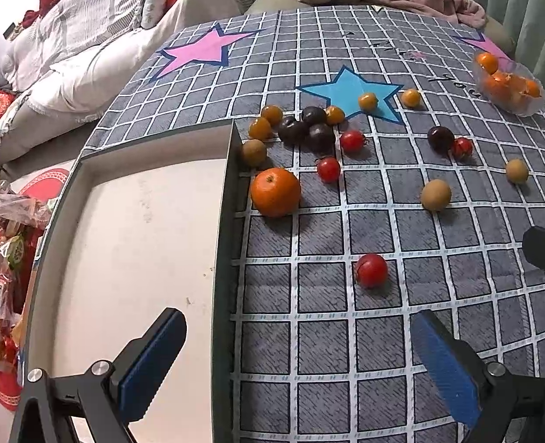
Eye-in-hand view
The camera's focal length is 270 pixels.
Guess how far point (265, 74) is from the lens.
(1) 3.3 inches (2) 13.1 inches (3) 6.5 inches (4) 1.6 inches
(2)
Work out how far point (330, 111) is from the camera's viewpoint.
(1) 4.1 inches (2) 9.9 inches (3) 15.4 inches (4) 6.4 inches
(2)
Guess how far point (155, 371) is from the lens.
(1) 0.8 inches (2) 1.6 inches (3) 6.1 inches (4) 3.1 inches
(4)
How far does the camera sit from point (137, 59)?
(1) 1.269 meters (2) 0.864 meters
(2)
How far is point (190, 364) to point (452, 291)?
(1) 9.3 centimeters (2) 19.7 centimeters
(2)
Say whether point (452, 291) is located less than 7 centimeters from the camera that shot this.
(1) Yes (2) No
(2)
